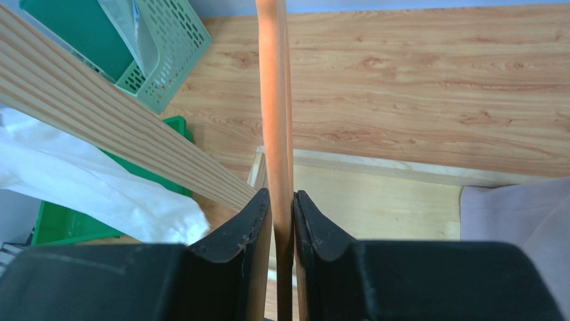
1. Of the surface at x=204, y=305 and the surface at x=239, y=95, is the latter farther from the camera? Yes or no?
Yes.
2. Depth estimate for the surface at x=325, y=248, please. Roughly is fine. Don't use digits.
Seven centimetres.
3. Length of the straight line joining the surface at x=348, y=100 and the surface at x=204, y=305? Roughly is fine. Don't use digits.
Sixty-one centimetres.
4. Find the distance between the surface at x=486, y=203 and the camera. Roughly is fine. Don't use digits.
Forty-six centimetres.
5. What's the z-distance of the surface at x=239, y=87 from the camera? Roughly is fine. Don't use digits.
Seventy-one centimetres.
6. How far back from the lens is the surface at x=348, y=100? Roughly is fine. Don't use digits.
Sixty-two centimetres.
7. Report the point-to-point distance between the surface at x=486, y=203 and the surface at x=239, y=95. Roughly is fine. Don't use digits.
Fifty-five centimetres.
8. How far does the surface at x=178, y=18 lie from the point of view of this shot? Roughly is fine. Don't use digits.
Sixty-eight centimetres.
